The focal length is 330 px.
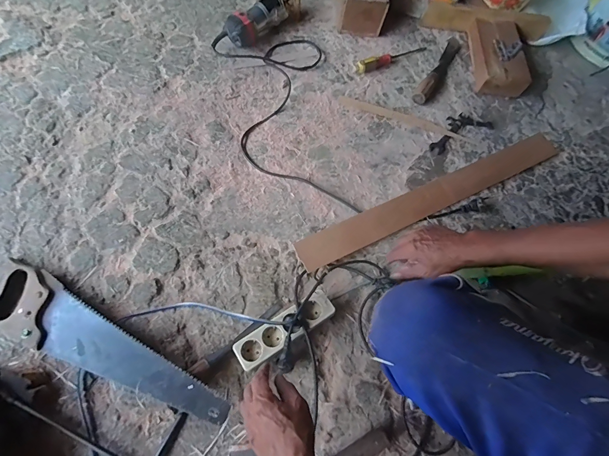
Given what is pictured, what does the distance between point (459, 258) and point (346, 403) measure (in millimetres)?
335

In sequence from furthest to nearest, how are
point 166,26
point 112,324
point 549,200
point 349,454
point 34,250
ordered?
point 166,26
point 549,200
point 34,250
point 112,324
point 349,454

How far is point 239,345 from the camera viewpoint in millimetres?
604

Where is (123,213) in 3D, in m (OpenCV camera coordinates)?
(-0.395, -0.031, 0.717)

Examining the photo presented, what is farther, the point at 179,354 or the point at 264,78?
the point at 264,78

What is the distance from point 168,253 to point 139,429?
1.053ft

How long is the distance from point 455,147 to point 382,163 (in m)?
0.198

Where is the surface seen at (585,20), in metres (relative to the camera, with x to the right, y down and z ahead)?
(0.807, -0.594, 0.944)

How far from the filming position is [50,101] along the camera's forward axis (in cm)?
81.0

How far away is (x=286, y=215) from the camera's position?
750 mm

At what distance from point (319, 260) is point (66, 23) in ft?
3.142

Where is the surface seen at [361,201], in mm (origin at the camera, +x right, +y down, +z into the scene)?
(132, -62, 766)

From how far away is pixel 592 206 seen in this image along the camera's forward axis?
2.660ft

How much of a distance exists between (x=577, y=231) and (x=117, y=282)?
76.0cm

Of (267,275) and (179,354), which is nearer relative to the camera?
(179,354)

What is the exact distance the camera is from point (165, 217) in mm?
726

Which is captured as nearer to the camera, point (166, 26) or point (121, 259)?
point (121, 259)

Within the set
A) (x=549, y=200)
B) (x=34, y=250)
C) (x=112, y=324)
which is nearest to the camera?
(x=112, y=324)

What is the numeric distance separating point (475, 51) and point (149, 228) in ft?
3.267

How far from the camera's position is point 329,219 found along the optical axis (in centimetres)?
74.8

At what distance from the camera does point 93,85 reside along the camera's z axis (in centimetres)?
83.5

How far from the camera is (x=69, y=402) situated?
57.4 centimetres

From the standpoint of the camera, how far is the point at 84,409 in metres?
0.572
